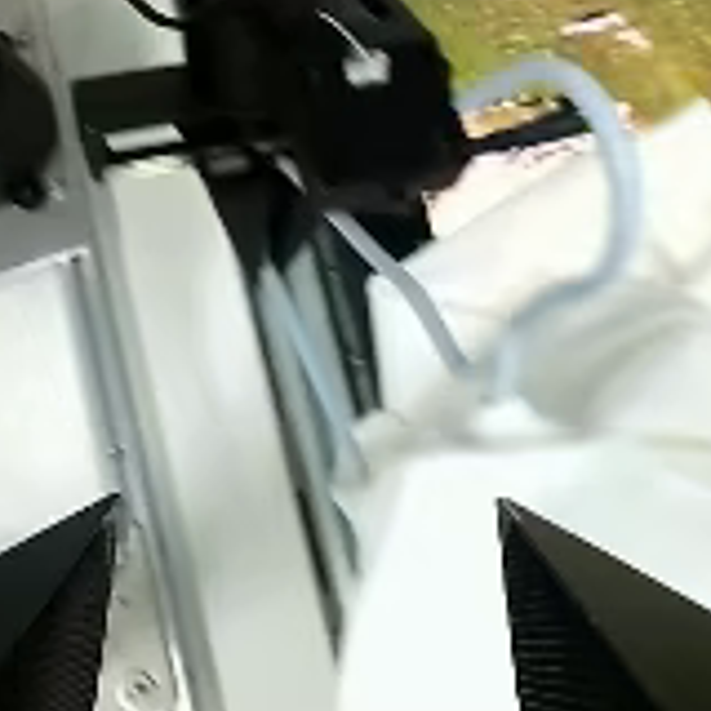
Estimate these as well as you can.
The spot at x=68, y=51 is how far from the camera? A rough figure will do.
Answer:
It's roughly 0.64m from the lens.
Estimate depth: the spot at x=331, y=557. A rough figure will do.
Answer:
About 0.55m.
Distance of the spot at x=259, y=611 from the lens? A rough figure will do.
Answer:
About 0.55m.
